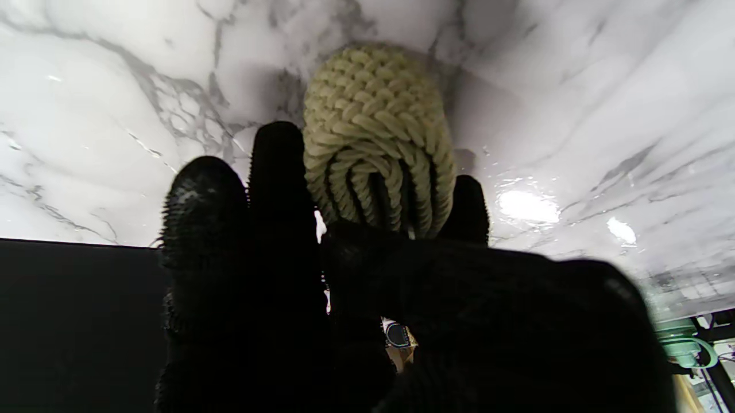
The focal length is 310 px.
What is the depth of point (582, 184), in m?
0.16
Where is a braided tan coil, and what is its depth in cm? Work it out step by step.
Location: (376, 131)
Edges: (304, 141), (450, 141)
Size in pixels = 450 - 304 = 146 px
Actual size ≈ 4.1 cm
Depth = focal length × actual size / size in pixels = 310 × 4.1 / 146 = 8.7 cm
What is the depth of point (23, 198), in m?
0.13
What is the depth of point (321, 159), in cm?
8.7
